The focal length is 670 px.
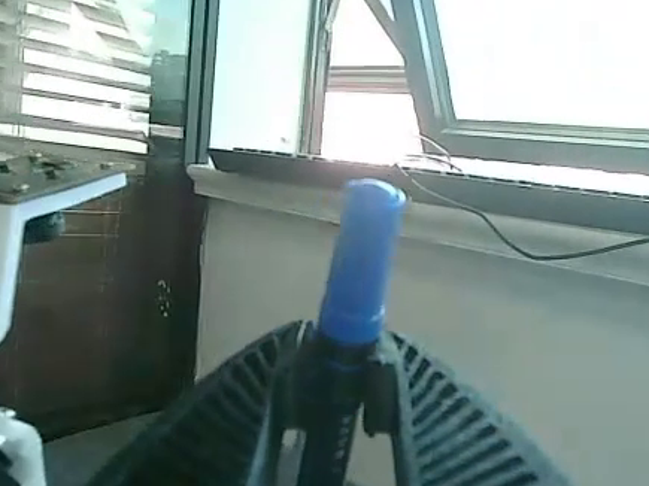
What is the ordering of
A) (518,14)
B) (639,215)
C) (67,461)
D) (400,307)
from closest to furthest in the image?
(639,215) < (400,307) < (67,461) < (518,14)

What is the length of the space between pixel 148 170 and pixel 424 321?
1.153 feet

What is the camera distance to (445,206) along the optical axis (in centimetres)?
46.5

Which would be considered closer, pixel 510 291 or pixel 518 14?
pixel 510 291

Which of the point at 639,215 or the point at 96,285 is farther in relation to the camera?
the point at 96,285

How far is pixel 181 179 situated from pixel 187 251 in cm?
8.0

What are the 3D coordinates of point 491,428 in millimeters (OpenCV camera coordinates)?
(24, 27, 97)

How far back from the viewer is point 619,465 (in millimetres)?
443

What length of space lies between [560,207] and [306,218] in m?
0.257

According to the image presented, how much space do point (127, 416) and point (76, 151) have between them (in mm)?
287

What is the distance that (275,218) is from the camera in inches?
25.21

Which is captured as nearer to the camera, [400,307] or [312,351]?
[312,351]

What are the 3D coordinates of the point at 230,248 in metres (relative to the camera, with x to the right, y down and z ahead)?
(-0.097, 0.005, 0.706)

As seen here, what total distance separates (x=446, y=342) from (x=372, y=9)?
0.650m

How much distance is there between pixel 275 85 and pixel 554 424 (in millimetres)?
493

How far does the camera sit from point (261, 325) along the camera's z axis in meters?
0.692

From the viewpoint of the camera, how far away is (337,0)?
83.7 centimetres

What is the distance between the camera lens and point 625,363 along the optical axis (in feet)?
1.398

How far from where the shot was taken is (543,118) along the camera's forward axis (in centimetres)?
79.6

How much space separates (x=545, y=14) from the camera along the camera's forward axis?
75.7cm

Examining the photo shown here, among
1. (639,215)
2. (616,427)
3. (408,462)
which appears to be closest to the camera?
(408,462)

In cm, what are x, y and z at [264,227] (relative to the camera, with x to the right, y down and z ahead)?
(-5.7, -1.5, 65.5)

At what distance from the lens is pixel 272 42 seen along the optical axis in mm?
774
